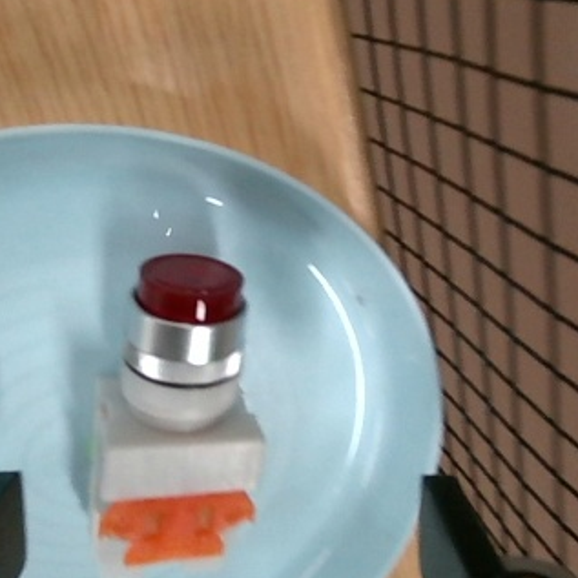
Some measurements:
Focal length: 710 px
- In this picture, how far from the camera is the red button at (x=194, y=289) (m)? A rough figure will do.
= 0.16
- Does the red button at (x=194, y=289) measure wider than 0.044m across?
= no
